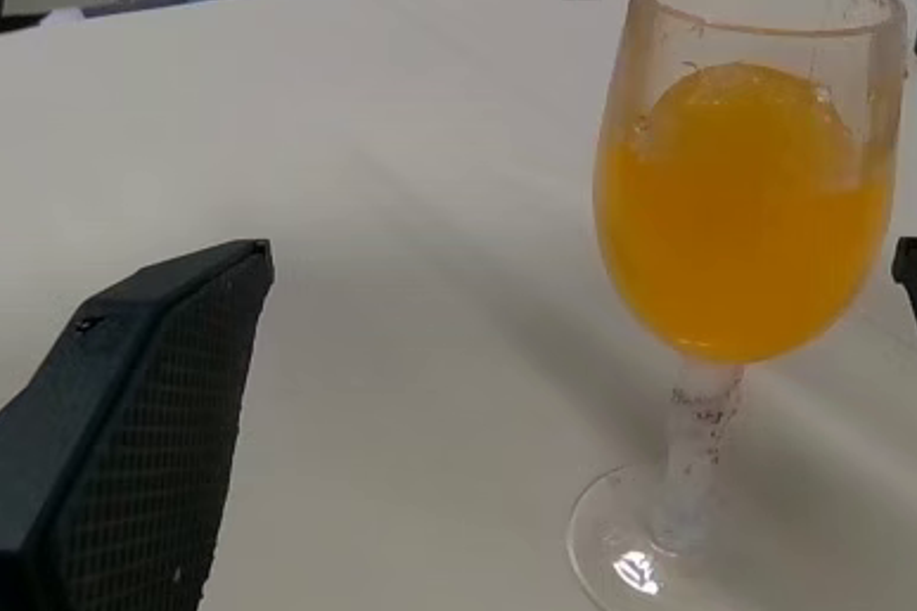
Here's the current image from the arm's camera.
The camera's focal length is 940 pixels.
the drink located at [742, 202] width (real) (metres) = 0.062
